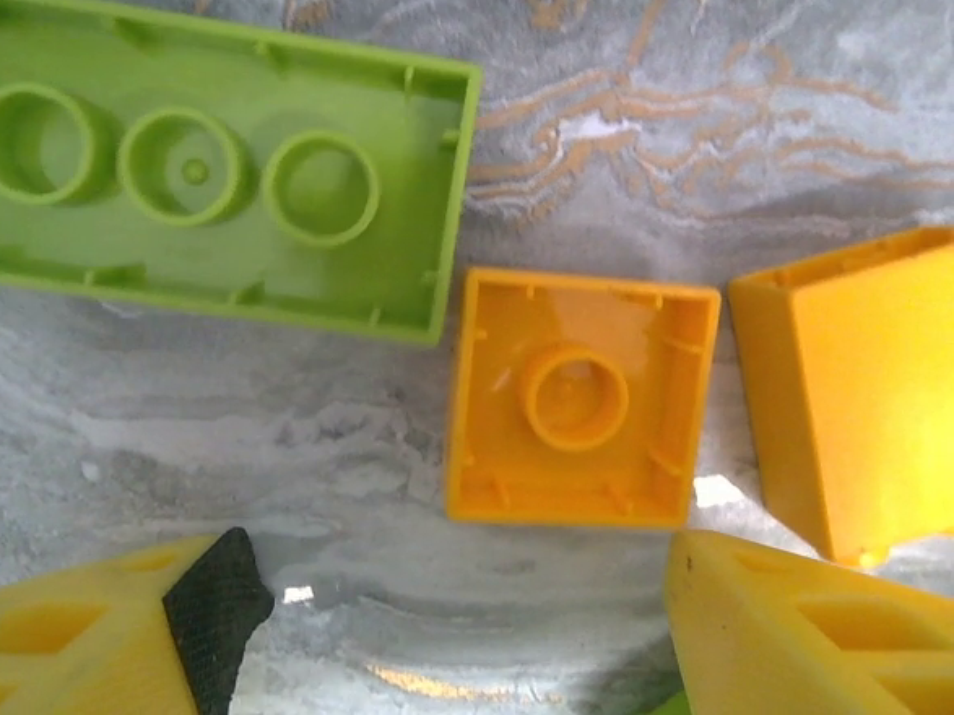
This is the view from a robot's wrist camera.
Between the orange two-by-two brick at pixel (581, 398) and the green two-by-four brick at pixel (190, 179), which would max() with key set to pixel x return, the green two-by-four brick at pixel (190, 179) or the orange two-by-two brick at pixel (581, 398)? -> The orange two-by-two brick.
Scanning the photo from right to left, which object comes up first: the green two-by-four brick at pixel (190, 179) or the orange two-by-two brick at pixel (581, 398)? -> The orange two-by-two brick.
